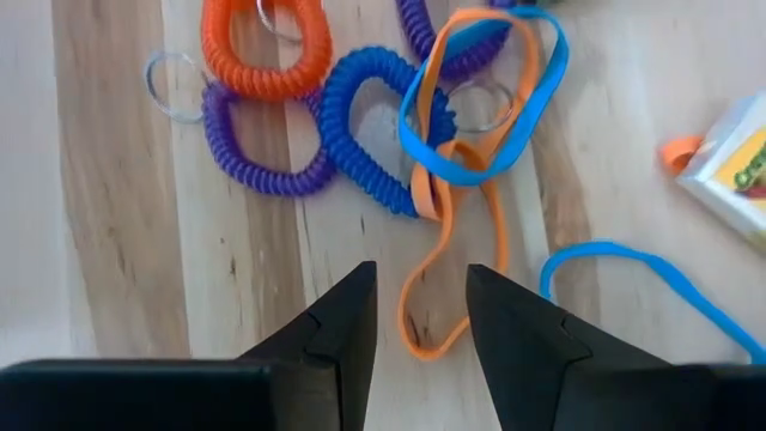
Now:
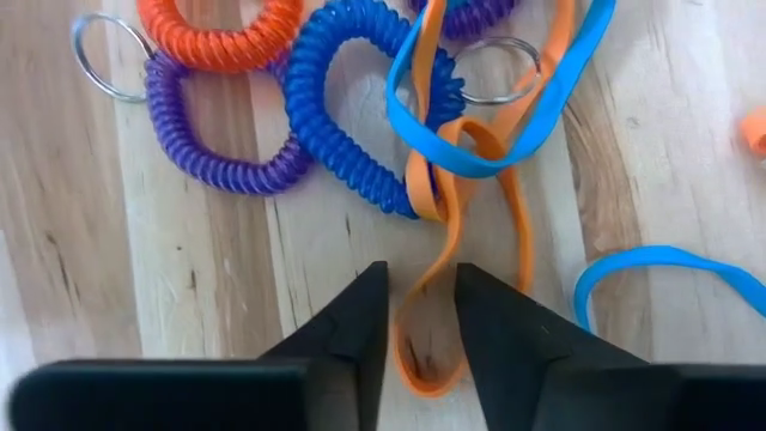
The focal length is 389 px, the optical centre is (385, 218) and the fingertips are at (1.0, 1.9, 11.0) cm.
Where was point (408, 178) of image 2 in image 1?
[413, 186]
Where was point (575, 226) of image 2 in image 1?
[540, 225]
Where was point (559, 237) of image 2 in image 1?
[528, 234]
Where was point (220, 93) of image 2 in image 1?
[260, 117]
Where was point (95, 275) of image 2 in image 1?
[149, 263]
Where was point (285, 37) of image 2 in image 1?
[318, 76]
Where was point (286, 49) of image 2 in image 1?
[319, 85]
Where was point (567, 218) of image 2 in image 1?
[534, 219]
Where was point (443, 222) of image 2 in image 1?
[439, 221]
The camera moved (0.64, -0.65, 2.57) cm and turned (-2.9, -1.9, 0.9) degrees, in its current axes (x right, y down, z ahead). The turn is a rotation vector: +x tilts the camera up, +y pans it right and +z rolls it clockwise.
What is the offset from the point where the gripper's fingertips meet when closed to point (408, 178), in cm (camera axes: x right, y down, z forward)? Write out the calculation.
In image 1: (413, 186)
Lens distortion: small
With the camera's turn undone = (413, 186) rotated by (2.9, 1.9, -0.9) degrees = (426, 165)
Parallax in x = 426 - 408 = 18 px
Pixels from centre = 426 - 385 = 41 px
Depth = (focal length * move right - pixels from centre * move ahead) / parallax = (389 * 0.64 - 41 * 2.57) / 18 = (248.96 - 105.37) / 18 = 143.59 / 18 = 8.0 cm
Right of the camera = (x - centre x) * depth / focal length = (408 - 385) * 8.0 / 389 = 0.5 cm
Down from the camera = (y - centre y) * depth / focal length = (178 - 218) * 8.0 / 389 = -0.8 cm
From the fingertips = (right, down, depth) - fingertips = (0.5, -0.8, 8.0) - (1.0, 1.9, 11.0) = (-0.5, -2.7, -3.0) cm
Between the fingers? no
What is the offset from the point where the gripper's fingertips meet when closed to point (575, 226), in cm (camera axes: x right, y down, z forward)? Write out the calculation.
In image 1: (540, 225)
Lens distortion: small
With the camera's turn undone = (540, 225) rotated by (2.9, 1.9, -0.9) degrees = (555, 203)
Parallax in y = 203 - 226 = -23 px
Pixels from centre = 203 - 218 = -15 px
Depth = (focal length * move down - pixels from centre * move ahead) / parallax = (389 * (-0.65) - (-15) * 2.57) / (-23) = (-252.85 - (-38.55)) / (-23) = -214.3 / (-23) = 9.3 cm
Right of the camera = (x - centre x) * depth / focal length = (575 - 385) * 9.3 / 389 = 4.5 cm
Down from the camera = (y - centre y) * depth / focal length = (226 - 218) * 9.3 / 389 = 0.2 cm
From the fingertips = (right, down, depth) - fingertips = (4.5, 0.2, 9.3) - (1.0, 1.9, 11.0) = (3.5, -1.7, -1.7) cm
Between the fingers? no
